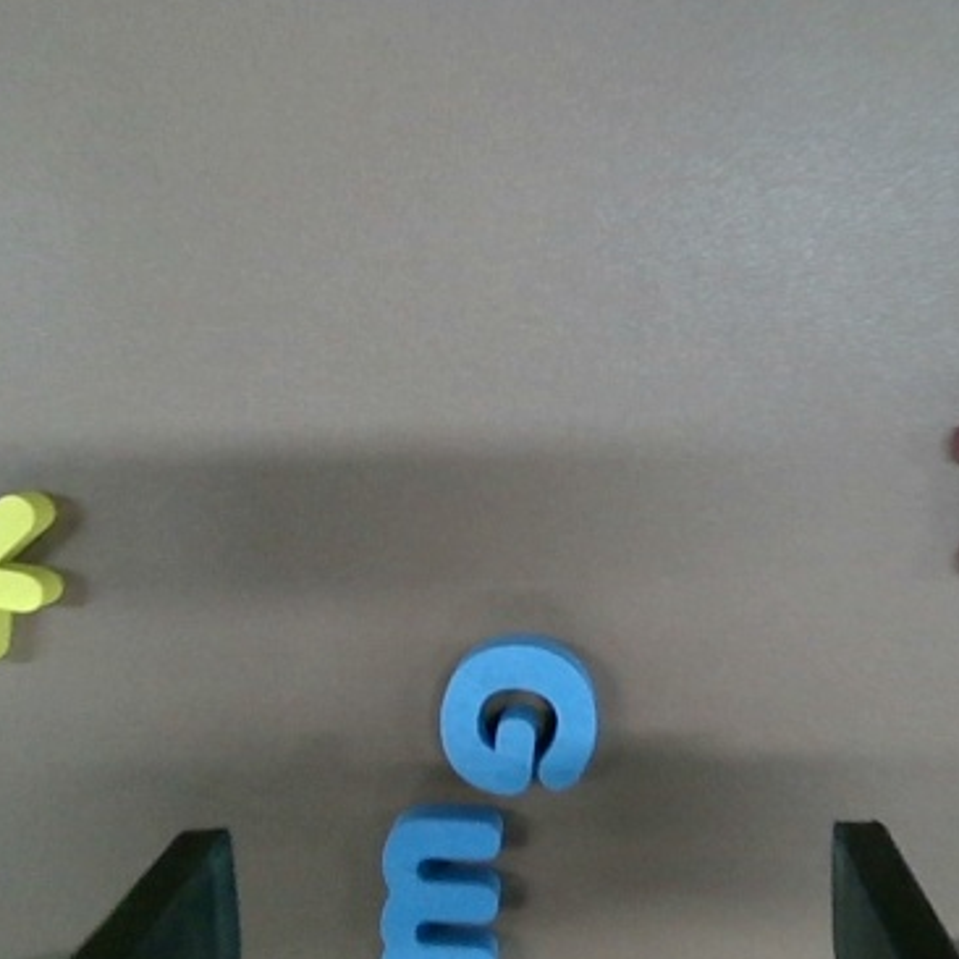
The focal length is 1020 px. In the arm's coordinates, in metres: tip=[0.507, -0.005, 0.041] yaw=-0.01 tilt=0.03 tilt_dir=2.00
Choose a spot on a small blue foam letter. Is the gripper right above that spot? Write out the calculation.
Small blue foam letter: at (530, 742)
Spot straight below the gripper: (549, 756)
Offset right in the image ~ -0.004 m
Offset up in the image ~ 0.003 m
Image right, in the arm's axes = (cos(yaw), sin(yaw)) = (cos(-0.01), sin(-0.01)) = (1.000, -0.010)
Image up, in the arm's axes = (-sin(yaw), cos(yaw)) = (0.010, 1.000)
Move = offset right * image right + offset up * image up = -0.004 * (1.000, -0.010) + 0.003 * (0.010, 1.000) = (-0.004, 0.003) m
Goal = tip + move = (0.507, -0.005) + (-0.004, 0.003) = (0.503, -0.002) m
Length of the move = sqrt((-0.004)**2 + 0.003**2) = 0.005 m
Lined up (within 0.02 m)? 0.005 < 0.02, so yes
